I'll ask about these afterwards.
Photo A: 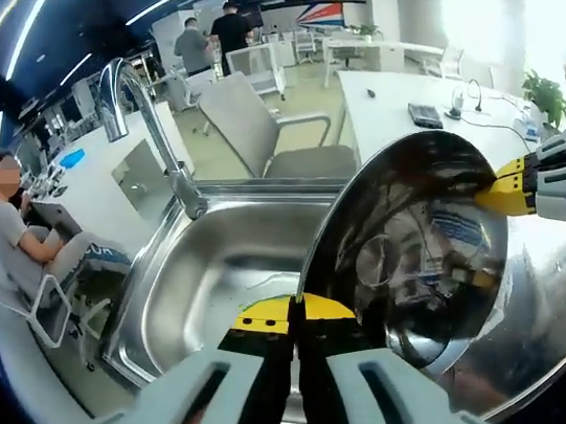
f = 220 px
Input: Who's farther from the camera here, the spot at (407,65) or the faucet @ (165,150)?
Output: The spot at (407,65).
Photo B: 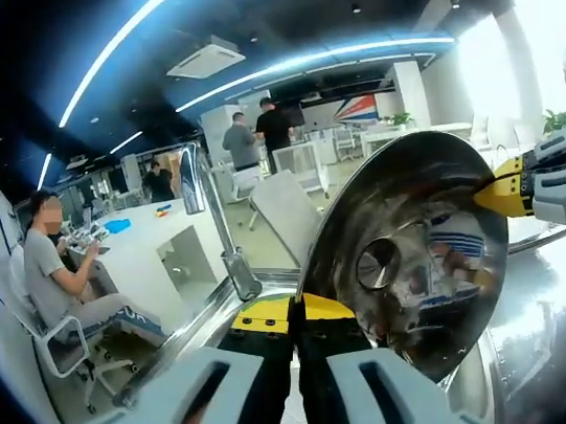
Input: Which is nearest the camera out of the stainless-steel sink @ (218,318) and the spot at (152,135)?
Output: The closer one is the stainless-steel sink @ (218,318).
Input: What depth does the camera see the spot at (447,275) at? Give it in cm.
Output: The camera is 13.8 cm from the spot at (447,275).
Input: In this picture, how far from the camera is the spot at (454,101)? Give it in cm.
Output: Estimated at 357.3 cm.
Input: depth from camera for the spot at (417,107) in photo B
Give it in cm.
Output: 438.0 cm.
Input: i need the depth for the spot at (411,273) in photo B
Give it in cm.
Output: Somewhere near 15.4 cm.
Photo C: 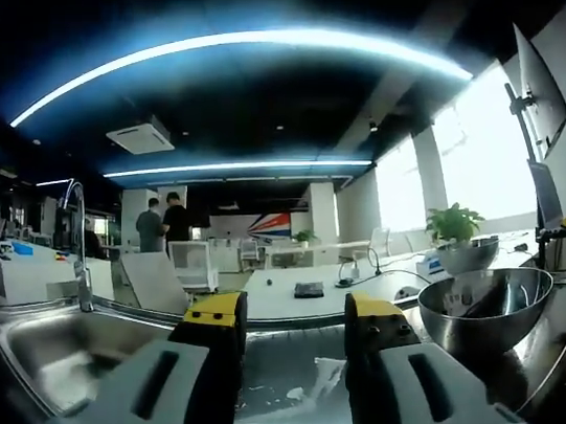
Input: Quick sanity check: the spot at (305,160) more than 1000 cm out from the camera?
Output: no
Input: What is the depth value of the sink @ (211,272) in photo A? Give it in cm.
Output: Roughly 43.7 cm.
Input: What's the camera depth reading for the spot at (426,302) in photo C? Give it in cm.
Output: About 24.0 cm.
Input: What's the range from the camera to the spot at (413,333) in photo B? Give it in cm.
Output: Maybe 14.1 cm.
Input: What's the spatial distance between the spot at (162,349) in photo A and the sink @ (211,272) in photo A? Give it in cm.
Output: Roughly 19.8 cm in a straight line.
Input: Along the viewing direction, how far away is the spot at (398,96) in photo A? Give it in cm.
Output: Its depth is about 76.4 cm.
